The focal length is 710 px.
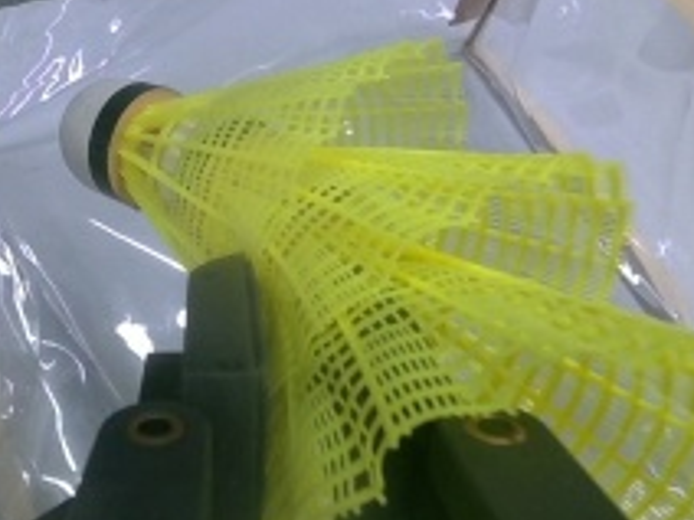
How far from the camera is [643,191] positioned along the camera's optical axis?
1.036 ft

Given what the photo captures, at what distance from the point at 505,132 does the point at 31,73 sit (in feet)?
0.66

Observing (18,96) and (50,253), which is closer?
(50,253)

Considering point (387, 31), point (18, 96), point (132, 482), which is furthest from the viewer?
point (387, 31)

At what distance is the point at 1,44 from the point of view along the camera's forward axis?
0.28 meters

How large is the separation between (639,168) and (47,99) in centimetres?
24.7

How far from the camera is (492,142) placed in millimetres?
311

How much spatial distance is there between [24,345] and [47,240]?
4.3cm

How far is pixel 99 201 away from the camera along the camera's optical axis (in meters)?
0.26

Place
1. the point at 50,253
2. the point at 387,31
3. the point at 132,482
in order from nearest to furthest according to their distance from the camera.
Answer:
the point at 132,482
the point at 50,253
the point at 387,31

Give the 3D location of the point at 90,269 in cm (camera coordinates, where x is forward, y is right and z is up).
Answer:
(24.2, -9.1, -0.3)

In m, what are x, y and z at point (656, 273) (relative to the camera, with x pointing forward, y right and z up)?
(0.293, 0.114, -0.005)

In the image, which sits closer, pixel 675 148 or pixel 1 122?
pixel 1 122

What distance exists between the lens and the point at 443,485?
68 mm

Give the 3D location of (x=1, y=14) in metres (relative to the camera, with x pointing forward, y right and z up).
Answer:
(0.290, -0.150, 0.108)

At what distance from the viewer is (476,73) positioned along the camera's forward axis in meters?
0.33

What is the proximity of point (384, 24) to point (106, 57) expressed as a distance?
126mm

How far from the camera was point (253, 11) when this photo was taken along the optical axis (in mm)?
320

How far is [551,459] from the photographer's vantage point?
0.07 meters

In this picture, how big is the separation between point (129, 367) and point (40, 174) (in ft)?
0.28

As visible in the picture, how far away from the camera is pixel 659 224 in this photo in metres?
0.31

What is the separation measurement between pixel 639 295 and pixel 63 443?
0.698ft

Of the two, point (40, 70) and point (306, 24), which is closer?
point (40, 70)
